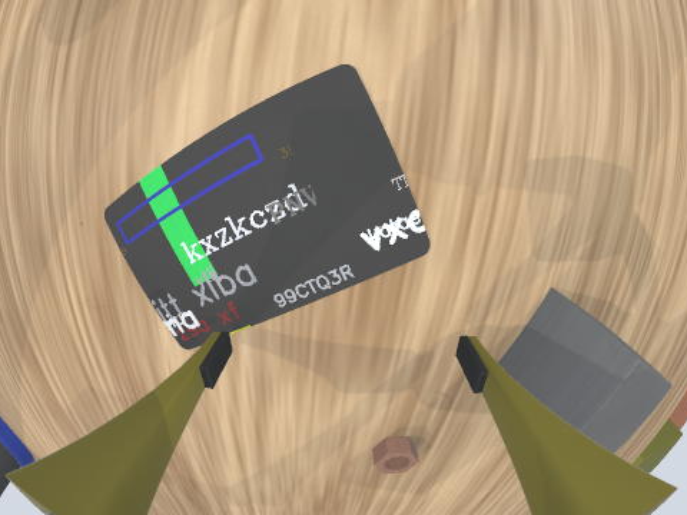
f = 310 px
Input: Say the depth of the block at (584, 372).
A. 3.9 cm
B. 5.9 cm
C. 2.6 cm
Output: B. 5.9 cm
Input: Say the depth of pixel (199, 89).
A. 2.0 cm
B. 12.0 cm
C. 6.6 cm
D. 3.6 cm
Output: C. 6.6 cm
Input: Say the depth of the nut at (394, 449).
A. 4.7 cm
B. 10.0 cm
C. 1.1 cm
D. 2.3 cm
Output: B. 10.0 cm
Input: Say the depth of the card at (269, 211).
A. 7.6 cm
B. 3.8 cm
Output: A. 7.6 cm
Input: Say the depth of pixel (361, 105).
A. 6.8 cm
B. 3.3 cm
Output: A. 6.8 cm
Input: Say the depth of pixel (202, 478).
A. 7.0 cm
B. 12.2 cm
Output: B. 12.2 cm
